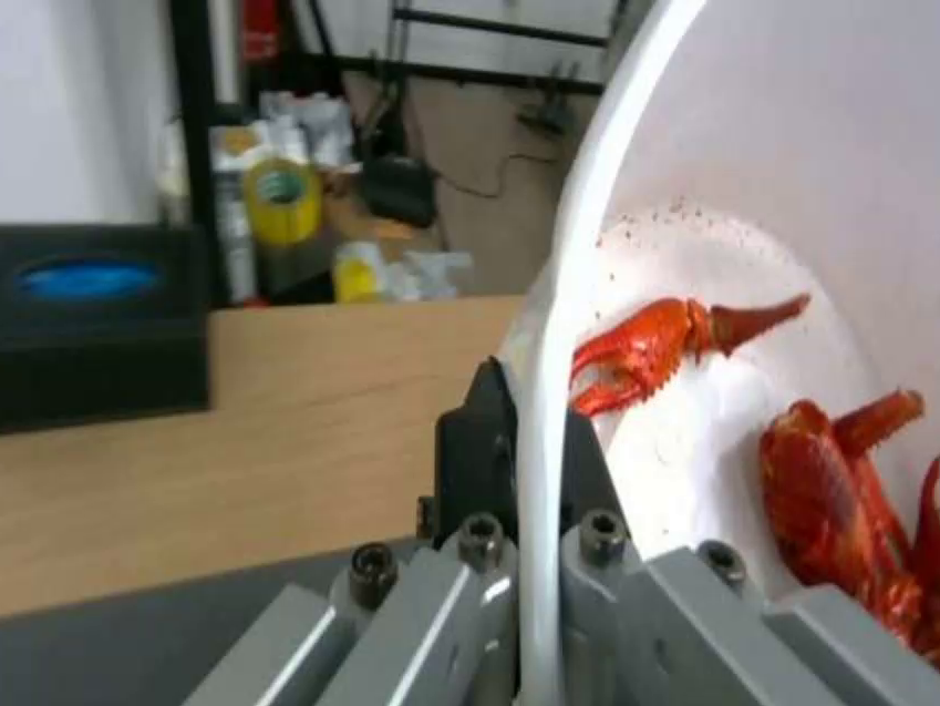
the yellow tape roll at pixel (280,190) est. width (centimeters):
12.0
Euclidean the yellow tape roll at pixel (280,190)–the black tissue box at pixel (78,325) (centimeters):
49.9
